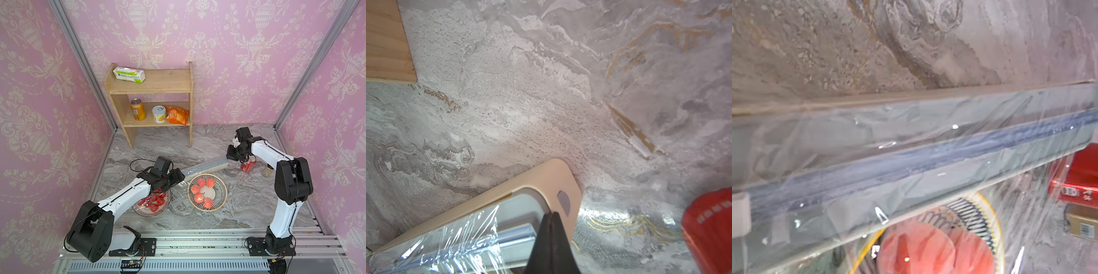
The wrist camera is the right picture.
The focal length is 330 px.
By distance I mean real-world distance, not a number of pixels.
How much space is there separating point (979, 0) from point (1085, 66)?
255 millimetres

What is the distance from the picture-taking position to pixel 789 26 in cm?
16.1

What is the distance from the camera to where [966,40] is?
0.29 meters

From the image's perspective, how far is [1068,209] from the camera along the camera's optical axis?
20.49 inches

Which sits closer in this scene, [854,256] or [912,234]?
[854,256]

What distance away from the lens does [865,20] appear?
0.20 m

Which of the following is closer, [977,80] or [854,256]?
[854,256]

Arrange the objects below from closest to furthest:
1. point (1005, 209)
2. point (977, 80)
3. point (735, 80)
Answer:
point (735, 80), point (977, 80), point (1005, 209)

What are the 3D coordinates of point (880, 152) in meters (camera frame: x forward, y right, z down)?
(0.134, -0.014, 0.006)

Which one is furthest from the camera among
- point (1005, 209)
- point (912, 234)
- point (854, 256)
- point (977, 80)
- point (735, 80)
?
point (1005, 209)

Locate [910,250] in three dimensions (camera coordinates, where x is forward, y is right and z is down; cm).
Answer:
(18.7, -0.3, 6.0)

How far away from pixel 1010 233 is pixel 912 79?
23.2cm

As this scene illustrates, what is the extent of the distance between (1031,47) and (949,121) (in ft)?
0.79

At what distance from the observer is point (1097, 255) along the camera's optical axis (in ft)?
2.37

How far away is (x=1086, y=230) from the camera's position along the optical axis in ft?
1.69

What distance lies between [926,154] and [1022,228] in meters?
0.30

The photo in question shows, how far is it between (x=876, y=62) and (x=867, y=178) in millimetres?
101

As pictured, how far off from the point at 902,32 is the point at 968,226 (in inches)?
5.04

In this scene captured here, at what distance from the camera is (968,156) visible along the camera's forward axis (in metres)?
0.19

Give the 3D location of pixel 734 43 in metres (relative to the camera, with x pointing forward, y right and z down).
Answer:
(0.138, -0.081, -0.041)

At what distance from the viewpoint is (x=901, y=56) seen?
0.23 m

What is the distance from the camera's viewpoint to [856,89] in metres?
0.20
